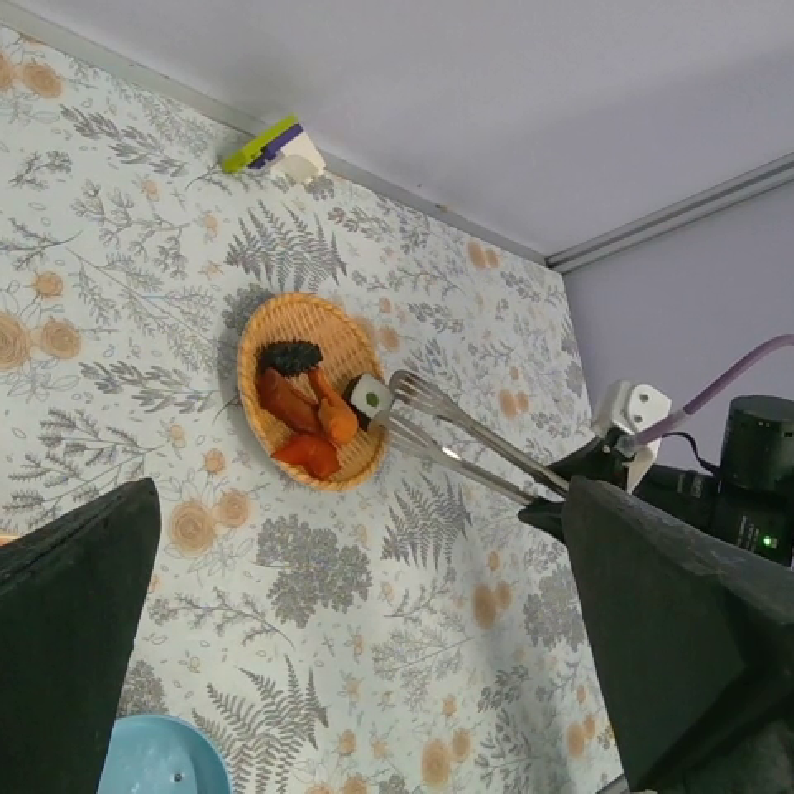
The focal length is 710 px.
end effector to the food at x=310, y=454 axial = 26.3 centimeters
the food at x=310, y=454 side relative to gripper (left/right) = left
